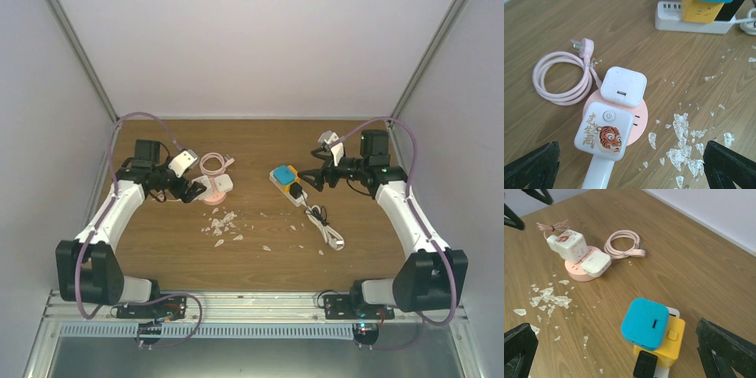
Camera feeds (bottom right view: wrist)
How far is the black plug at pixel column 644, row 365 from the fingertips, broken down into sideways, up-down and forward-back?
Answer:
3.8 cm to the right / 13.6 cm down / 7.7 cm forward
How far is the yellow adapter at pixel column 670, row 340 from the fingertips, broken down into sideways, up-down and forward-back?
Answer:
7.3 cm to the right / 11.1 cm down / 9.5 cm forward
Is the tool tip left of the blue cube adapter at pixel column 644, row 323?
Answer:
Yes
Compute the depth of the blue cube adapter at pixel column 644, row 323 in camera coordinates.
Answer:
23.3 cm
